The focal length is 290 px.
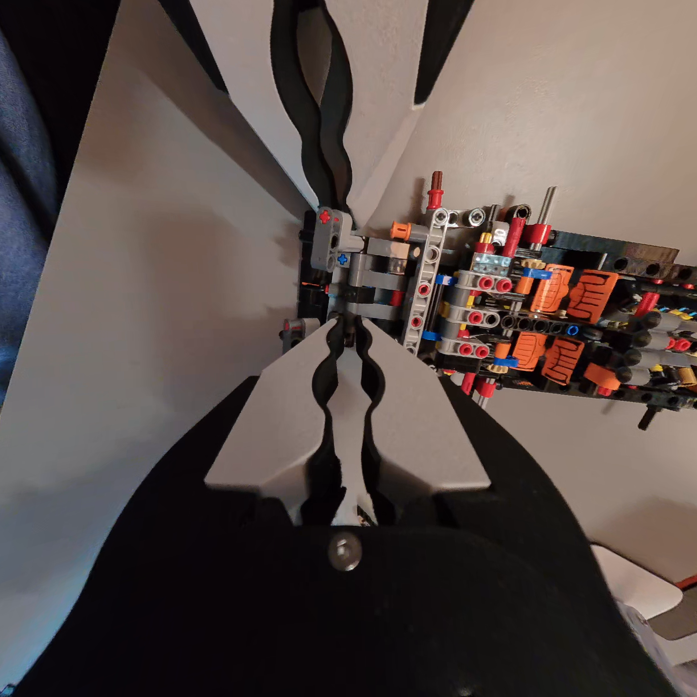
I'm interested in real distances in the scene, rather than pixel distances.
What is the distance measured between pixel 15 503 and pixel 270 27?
38.9 centimetres

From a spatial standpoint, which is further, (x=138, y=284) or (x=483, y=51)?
(x=138, y=284)

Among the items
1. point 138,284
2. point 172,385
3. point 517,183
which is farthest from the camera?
point 172,385

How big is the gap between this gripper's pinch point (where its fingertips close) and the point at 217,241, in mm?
85

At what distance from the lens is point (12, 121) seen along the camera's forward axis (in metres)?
0.15

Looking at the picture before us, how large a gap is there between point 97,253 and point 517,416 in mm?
282

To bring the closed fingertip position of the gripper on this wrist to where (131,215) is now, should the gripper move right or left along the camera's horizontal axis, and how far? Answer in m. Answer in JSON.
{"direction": "left", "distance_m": 0.115}

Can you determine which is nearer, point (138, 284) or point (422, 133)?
point (422, 133)

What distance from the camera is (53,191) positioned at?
16.4 centimetres

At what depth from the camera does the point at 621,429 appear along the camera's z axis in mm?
209

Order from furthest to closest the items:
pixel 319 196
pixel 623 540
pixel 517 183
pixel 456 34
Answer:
pixel 623 540 → pixel 517 183 → pixel 319 196 → pixel 456 34

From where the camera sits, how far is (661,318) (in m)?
0.12

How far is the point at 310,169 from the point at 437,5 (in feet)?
0.20

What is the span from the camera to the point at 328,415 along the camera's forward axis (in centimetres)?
8.1

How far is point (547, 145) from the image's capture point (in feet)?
0.46

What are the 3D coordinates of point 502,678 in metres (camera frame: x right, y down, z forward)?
(0.020, 0.042, 0.038)

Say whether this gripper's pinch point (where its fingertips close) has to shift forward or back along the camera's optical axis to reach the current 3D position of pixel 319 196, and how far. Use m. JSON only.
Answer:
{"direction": "back", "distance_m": 0.032}

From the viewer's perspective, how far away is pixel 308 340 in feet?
0.37

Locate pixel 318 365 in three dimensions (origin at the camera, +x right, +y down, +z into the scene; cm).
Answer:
(-1.0, 0.6, 9.9)

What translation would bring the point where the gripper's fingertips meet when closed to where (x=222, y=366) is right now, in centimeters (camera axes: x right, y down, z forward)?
(-8.4, 2.7, 4.1)

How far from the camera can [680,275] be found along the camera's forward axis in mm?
140

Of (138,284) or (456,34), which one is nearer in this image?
(456,34)

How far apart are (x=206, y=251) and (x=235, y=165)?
0.154 feet

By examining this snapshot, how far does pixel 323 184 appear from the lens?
0.12 meters

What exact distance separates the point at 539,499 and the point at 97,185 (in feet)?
0.73

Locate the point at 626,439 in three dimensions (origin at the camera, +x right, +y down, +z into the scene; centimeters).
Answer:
(20.3, 6.6, 21.4)
